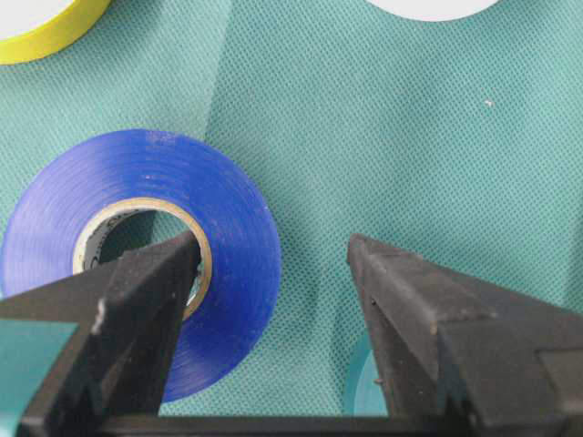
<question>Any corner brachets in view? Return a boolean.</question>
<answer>false</answer>
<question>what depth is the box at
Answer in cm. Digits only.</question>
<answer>no box visible</answer>
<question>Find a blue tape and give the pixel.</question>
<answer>[232, 237]</answer>
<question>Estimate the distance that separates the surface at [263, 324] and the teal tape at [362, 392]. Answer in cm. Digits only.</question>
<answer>3.3</answer>
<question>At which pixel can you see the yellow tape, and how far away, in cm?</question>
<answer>[46, 22], 16.0 cm</answer>
